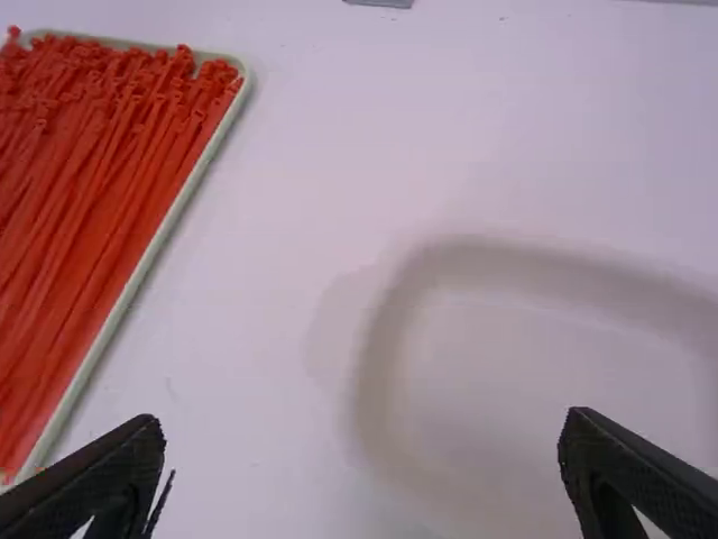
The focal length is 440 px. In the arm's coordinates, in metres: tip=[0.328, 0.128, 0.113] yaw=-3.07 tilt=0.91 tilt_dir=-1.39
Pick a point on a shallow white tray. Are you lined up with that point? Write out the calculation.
Shallow white tray: pixel (61, 414)
Where the gripper would land, going straight down: (405, 464)
Gap right in the image ≈ -0.201 m
Gap up in the image ≈ 0.028 m
Image right, in the arm's axes = (cos(yaw), sin(yaw)) = (cos(-3.07), sin(-3.07)) = (-0.997, -0.072)
Image up, in the arm's axes = (-sin(yaw), cos(yaw)) = (0.072, -0.997)
Move = gap right * image right + gap up * image up = -0.201 * (-0.997, -0.072) + 0.028 * (0.072, -0.997) = (0.202, -0.013) m
Goal = tip + move = (0.328, 0.128) + (0.202, -0.013) = (0.530, 0.115) m
Length of the move = sqrt(0.202^2 + (-0.013)^2) = 0.202 m
Lined up (within 0.02 m)? 0.202 >= 0.02, so no
